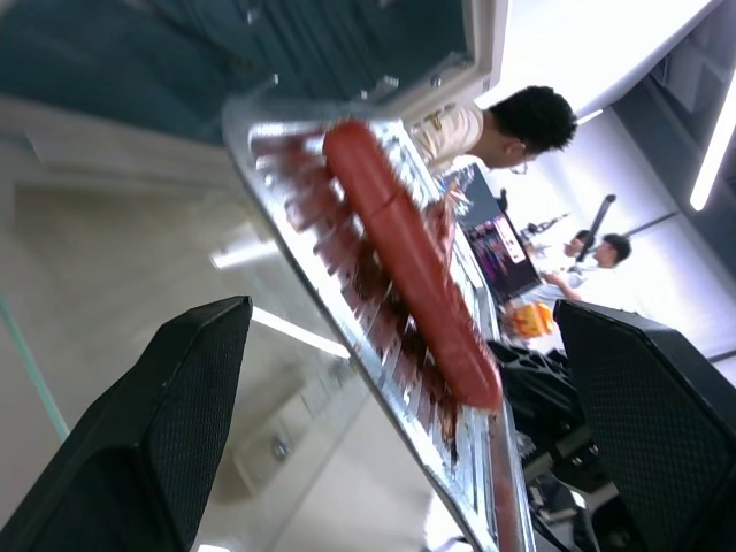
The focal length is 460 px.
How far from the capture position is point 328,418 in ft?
0.923

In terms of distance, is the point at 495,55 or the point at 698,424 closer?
the point at 698,424

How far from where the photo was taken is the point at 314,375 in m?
0.288

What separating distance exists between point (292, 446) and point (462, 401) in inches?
5.00

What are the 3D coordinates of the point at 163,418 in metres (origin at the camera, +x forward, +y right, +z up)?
(0.062, -0.028, -0.019)

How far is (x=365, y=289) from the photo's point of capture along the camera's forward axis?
0.446 ft

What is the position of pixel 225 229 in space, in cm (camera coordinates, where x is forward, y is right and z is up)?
(27.8, -8.7, 3.0)

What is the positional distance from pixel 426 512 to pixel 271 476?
159 millimetres

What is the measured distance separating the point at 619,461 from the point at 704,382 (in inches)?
0.83

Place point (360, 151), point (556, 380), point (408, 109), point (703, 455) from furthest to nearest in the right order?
point (408, 109) → point (556, 380) → point (360, 151) → point (703, 455)

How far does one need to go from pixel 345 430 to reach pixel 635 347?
24.1 cm

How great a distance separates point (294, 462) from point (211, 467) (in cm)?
17.5

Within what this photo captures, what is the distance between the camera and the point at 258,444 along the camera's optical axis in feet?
0.737

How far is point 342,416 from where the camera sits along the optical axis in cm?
29.5

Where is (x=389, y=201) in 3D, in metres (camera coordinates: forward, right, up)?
(0.141, 0.007, 0.024)

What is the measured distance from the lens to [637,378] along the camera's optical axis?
73 millimetres

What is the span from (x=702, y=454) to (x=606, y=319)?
0.093ft

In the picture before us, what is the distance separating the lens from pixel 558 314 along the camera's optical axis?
10.3 cm

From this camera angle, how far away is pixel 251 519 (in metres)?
0.203

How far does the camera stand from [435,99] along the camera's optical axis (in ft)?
1.084

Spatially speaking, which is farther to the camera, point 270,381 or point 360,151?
point 270,381

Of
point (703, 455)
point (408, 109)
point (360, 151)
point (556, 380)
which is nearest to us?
point (703, 455)

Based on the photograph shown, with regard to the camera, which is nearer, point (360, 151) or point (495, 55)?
point (360, 151)
